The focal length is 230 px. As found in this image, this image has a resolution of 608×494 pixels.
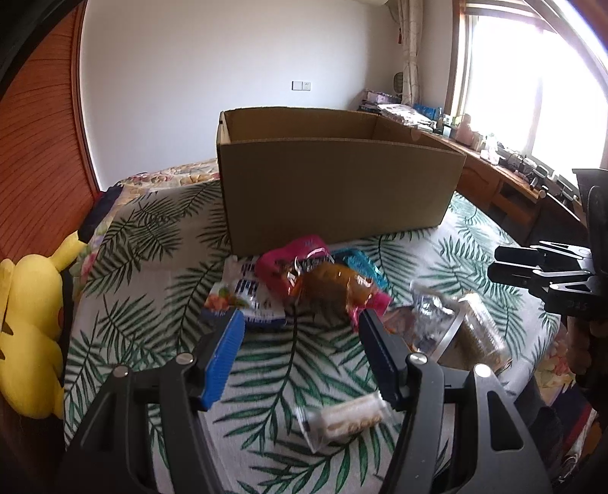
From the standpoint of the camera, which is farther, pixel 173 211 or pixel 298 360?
pixel 173 211

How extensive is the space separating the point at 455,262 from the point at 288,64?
202.4 centimetres

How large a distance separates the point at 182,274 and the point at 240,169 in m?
0.12

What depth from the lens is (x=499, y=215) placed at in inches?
37.32

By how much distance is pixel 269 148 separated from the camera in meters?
0.17

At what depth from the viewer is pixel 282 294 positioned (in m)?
0.19

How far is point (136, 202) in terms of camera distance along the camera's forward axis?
0.32 meters

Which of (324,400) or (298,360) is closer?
(324,400)

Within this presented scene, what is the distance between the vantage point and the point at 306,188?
204mm

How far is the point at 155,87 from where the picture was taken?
1205 mm

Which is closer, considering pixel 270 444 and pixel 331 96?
pixel 270 444

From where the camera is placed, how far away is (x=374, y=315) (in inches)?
4.14

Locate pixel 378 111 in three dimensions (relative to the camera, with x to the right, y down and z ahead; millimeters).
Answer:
(657, -1220, 1672)

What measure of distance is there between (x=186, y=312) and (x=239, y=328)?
0.11m

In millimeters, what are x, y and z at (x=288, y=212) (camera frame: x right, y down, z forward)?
(-13, -37, 217)

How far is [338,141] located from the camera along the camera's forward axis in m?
0.18

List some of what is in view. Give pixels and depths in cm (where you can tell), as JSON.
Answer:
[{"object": "yellow plush", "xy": [29, 323]}, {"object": "cardboard box", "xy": [338, 190], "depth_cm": 21.6}]

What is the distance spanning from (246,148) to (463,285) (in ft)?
0.89
